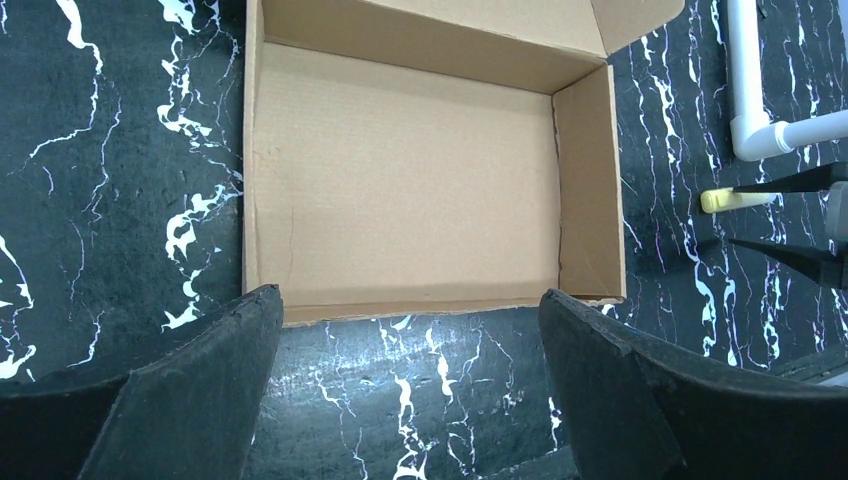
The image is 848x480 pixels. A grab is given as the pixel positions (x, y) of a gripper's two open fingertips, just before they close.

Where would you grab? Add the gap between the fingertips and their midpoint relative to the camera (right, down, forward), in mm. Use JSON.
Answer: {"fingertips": [[393, 288], [394, 328]], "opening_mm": 28, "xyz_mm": [-16, 45, 303]}

